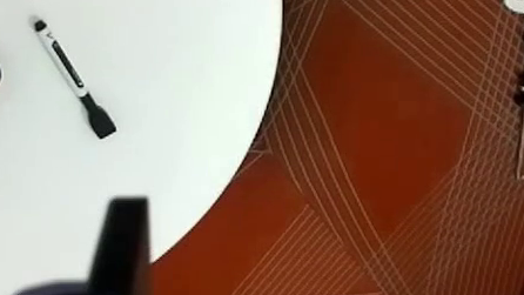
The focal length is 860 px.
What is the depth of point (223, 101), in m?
0.803
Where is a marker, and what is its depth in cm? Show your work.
Location: (98, 115)
Edge pixels: (31, 22), (108, 134)
Span in the image = sqrt((108 - 31)^2 + (134 - 22)^2) = 136 px
Real span ≈ 12.4 cm
Distance from the camera = focal length * real span / span in the image = 860 * 12.4 / 136 = 78.4 cm
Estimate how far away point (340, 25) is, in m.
1.119
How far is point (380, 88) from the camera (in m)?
1.179
